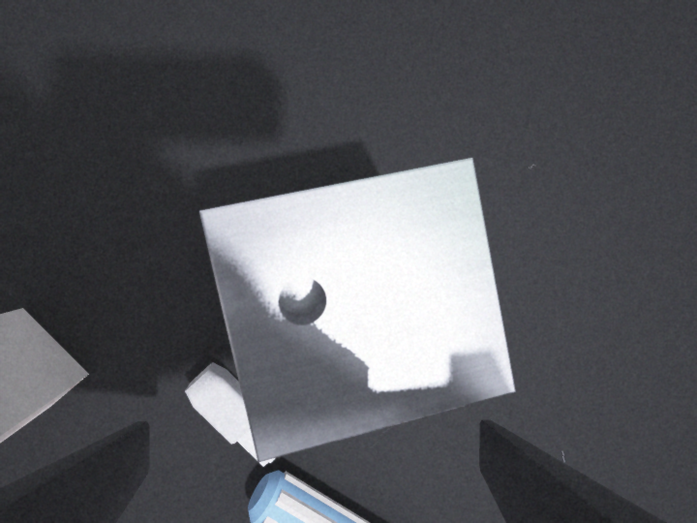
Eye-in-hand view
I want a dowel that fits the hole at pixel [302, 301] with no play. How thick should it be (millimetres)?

11 millimeters

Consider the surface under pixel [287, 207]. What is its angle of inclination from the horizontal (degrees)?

0°

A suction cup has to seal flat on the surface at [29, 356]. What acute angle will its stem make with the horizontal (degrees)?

0°

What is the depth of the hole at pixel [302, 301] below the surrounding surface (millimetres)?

14 millimeters

